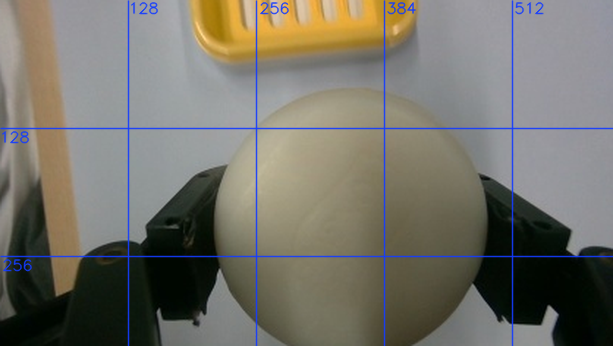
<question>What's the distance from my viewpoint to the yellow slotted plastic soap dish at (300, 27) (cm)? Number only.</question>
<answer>20.5</answer>
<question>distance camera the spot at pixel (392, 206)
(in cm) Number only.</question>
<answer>6.3</answer>
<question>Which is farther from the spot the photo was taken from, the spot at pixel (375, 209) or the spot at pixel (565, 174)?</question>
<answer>spot at pixel (565, 174)</answer>
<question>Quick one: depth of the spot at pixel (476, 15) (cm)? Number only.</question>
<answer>22.2</answer>
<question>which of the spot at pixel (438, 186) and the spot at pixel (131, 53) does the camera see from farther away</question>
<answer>spot at pixel (131, 53)</answer>
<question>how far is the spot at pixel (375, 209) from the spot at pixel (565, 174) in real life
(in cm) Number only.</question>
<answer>23.9</answer>
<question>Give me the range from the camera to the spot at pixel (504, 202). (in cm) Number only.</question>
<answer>7.3</answer>
